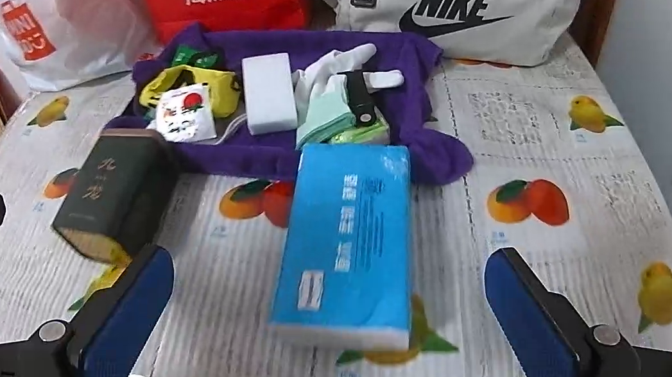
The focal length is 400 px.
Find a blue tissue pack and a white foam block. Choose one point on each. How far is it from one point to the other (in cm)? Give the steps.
Blue tissue pack: pixel (344, 277), depth ≈ 24.1 cm
White foam block: pixel (269, 100), depth ≈ 39.9 cm
Gap across the image ≈ 14.6 cm
Depth gap = 39.9 − 24.1 = 15.8 cm
Distance = √(gap across the image² + depth gap²) = √(14.6² + 15.8²) = 21.5 cm
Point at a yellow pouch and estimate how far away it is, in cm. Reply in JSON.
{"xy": [223, 86], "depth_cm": 42.2}
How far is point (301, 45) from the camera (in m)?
0.502
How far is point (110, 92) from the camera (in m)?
0.511
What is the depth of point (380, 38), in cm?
48.0
